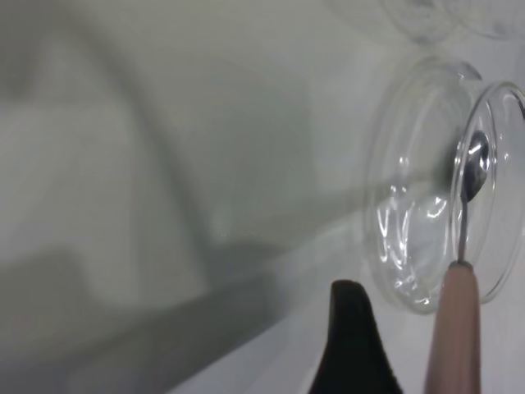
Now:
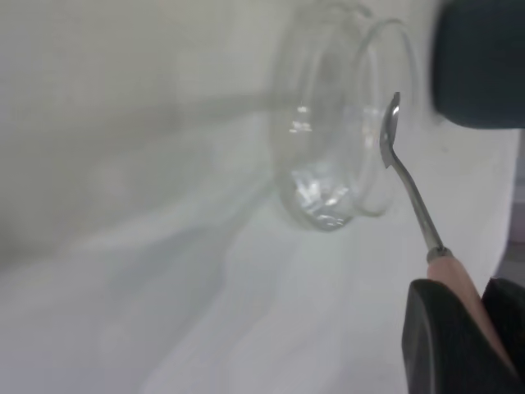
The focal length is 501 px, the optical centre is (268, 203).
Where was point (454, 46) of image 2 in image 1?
out of view
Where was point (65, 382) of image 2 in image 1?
out of view
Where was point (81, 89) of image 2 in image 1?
[154, 192]
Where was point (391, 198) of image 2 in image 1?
[498, 258]
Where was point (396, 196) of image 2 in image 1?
[504, 255]
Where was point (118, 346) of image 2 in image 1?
out of view
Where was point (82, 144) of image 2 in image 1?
[153, 248]
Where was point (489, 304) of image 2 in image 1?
on the gripper
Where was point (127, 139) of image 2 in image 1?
[202, 236]
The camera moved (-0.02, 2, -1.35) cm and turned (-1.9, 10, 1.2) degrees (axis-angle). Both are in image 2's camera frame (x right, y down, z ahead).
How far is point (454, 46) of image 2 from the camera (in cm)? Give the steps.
In image 1: out of view, so can't triangulate
Depth ≈ 30.8 cm
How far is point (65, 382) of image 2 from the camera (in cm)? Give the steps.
In image 1: out of view, so can't triangulate
Depth ≈ 12.0 cm
